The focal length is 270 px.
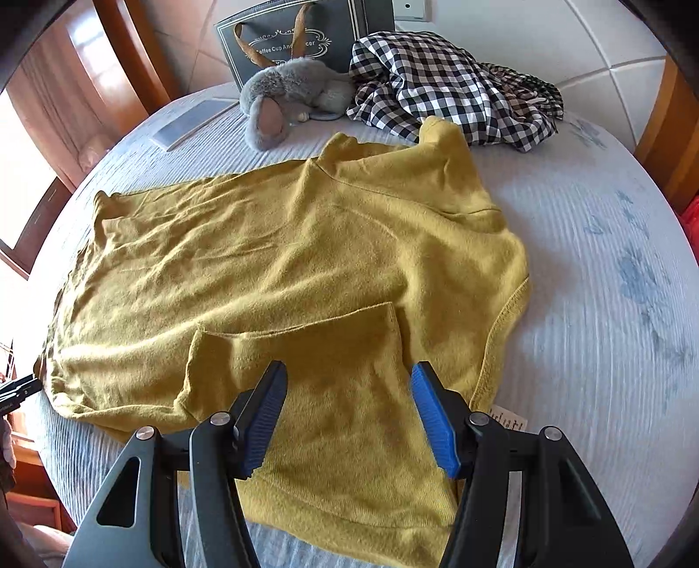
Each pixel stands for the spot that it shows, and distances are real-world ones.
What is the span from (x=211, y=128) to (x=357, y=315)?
1.365 feet

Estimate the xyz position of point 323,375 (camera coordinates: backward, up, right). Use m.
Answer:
(-0.144, -0.043, -0.013)

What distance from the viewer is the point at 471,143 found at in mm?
221

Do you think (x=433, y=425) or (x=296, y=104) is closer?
(x=433, y=425)

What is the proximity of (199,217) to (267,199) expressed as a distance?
0.073 m

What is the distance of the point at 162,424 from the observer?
0.431ft

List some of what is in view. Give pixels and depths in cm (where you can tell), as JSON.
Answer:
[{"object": "crumpled black-and-white checked garment", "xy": [441, 83], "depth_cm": 20.7}, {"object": "dark gift bag", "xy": [288, 39]}, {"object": "bedspread", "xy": [612, 244]}, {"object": "white label", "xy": [509, 421]}, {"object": "grey plush toy", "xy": [288, 96], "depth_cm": 25.5}]

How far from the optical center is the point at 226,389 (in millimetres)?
138

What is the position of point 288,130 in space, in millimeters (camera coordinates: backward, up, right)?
(-279, 203, -72)

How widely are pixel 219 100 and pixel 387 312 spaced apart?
57.2cm

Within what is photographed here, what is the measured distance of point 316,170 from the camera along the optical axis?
220mm

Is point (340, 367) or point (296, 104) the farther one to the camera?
point (296, 104)

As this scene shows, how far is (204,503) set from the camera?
0.041m

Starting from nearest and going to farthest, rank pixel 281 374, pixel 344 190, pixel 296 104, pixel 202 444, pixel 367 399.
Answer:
pixel 202 444
pixel 281 374
pixel 367 399
pixel 344 190
pixel 296 104

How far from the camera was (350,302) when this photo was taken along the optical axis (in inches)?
6.43

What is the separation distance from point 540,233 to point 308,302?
0.191 meters

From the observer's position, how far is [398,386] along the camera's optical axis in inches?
5.47

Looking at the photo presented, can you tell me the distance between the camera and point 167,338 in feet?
0.559
